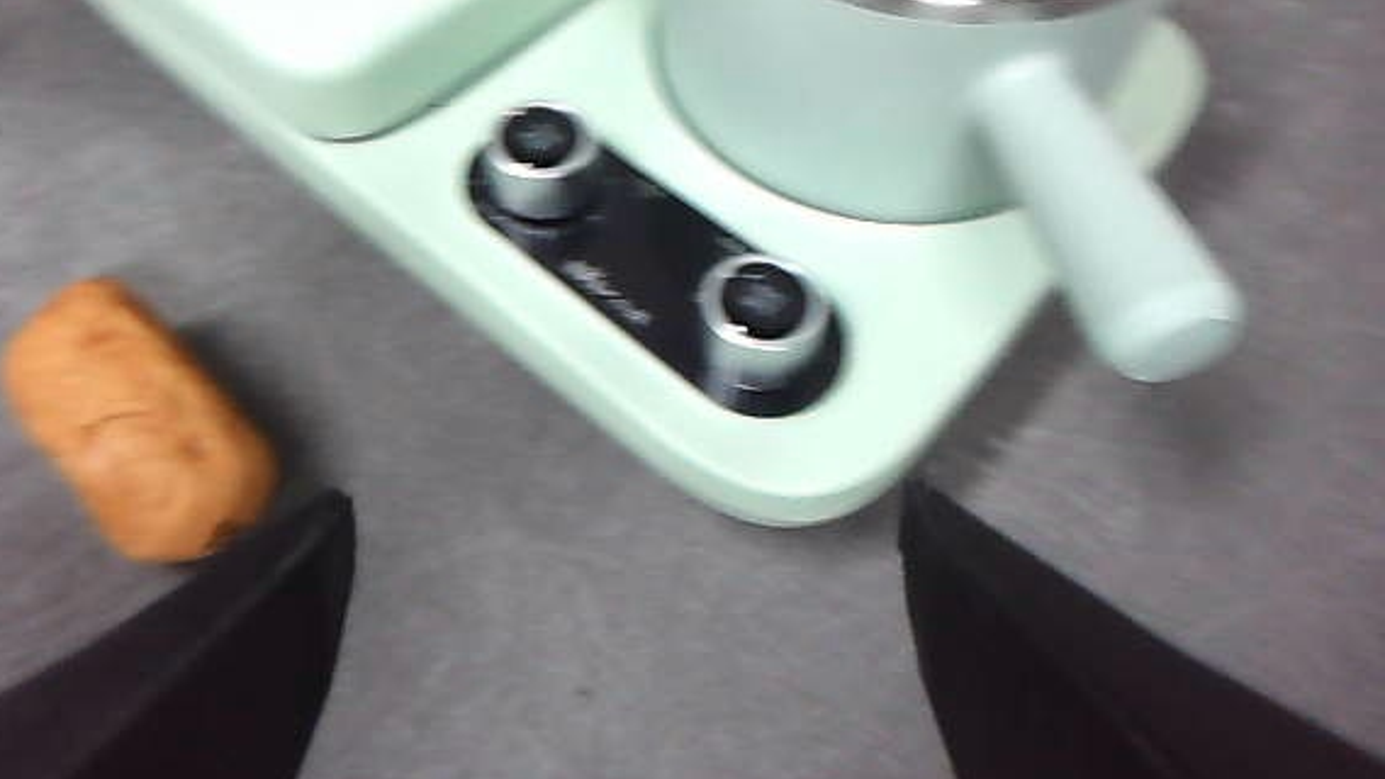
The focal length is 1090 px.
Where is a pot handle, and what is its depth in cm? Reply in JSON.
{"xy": [1154, 305], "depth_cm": 24.2}
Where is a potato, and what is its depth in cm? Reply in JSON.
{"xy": [159, 456], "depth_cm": 30.0}
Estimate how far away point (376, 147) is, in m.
0.351
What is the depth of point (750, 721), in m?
0.302
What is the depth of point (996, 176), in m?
0.321
